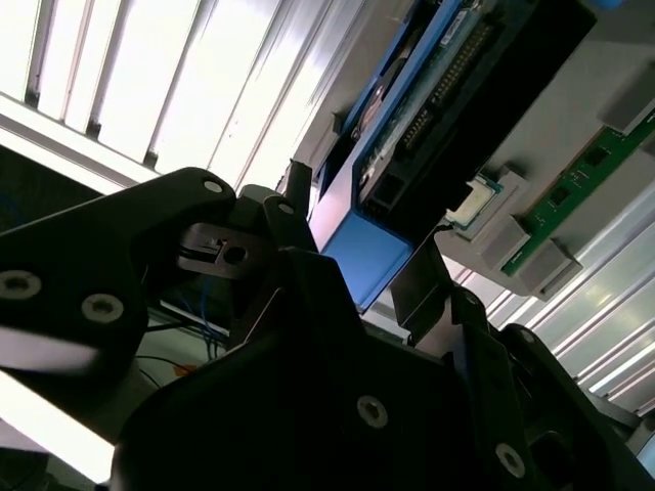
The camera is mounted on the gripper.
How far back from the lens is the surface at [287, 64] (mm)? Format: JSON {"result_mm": 236}
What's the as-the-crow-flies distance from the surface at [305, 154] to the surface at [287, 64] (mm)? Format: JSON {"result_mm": 53}
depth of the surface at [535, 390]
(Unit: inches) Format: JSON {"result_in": 4.0}
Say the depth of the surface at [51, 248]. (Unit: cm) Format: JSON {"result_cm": 6.9}
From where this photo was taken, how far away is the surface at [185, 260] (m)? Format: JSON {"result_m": 0.103}
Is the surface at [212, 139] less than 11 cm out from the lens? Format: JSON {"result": false}
